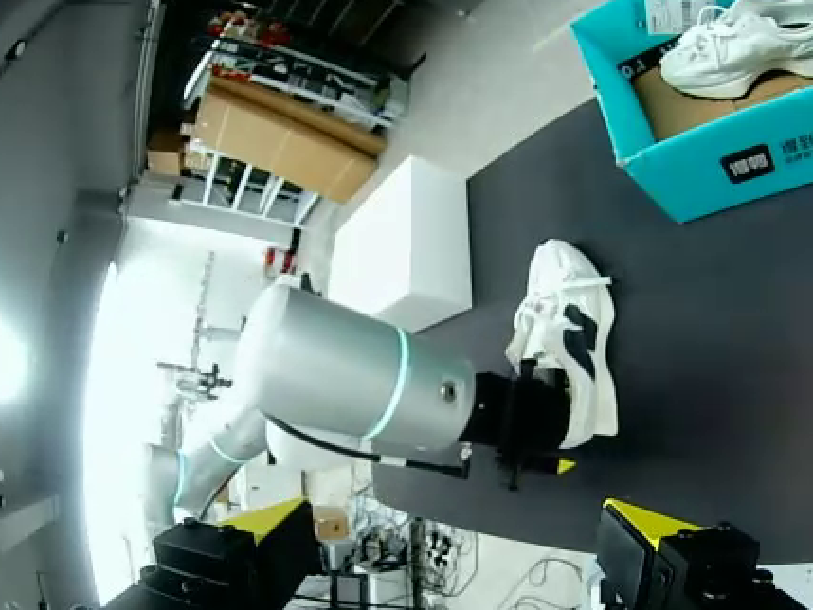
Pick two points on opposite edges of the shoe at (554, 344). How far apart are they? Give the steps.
Actual size ≈ 12.6 cm
Endpoints: (508, 346), (605, 343)
Apparent size = √((605 − 508)² + (346 − 343)²) = 97 px
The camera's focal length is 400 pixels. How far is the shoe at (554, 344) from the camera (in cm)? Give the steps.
Depth = focal length × actual size ÷ apparent size = 400 × 12.6 ÷ 97 = 52.0 cm
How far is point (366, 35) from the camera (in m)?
3.474
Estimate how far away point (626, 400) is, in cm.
47.8
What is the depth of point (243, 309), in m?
4.433
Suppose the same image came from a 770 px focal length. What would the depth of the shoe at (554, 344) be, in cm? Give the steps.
Depth = focal length × actual size ÷ apparent size = 770 × 12.6 ÷ 97 = 100.0 cm
